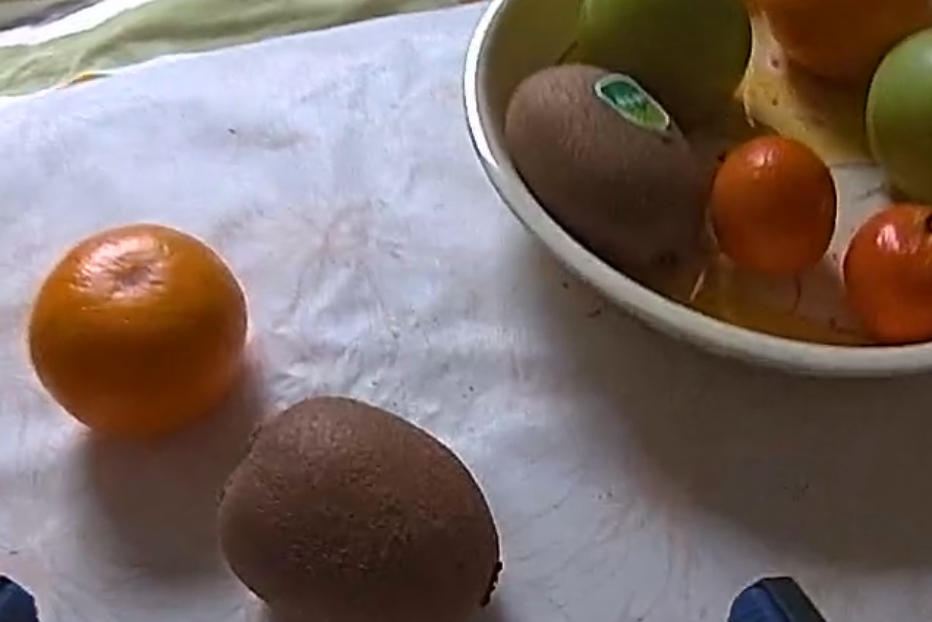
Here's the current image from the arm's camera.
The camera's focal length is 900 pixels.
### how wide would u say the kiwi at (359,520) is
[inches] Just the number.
2.3

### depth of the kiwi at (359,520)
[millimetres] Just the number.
180

